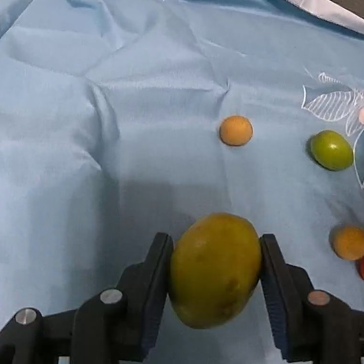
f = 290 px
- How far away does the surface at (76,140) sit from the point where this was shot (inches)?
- The depth is 6.4 inches.
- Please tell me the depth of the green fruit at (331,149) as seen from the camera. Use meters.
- 0.226 meters, roughly.
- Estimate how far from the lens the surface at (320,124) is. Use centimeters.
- About 26.2 centimeters from the camera.
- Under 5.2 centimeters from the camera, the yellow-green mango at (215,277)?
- No.
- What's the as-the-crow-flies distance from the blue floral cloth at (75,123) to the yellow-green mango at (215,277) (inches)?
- Approximately 5.1 inches.
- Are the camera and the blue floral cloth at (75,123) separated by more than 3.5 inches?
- Yes.
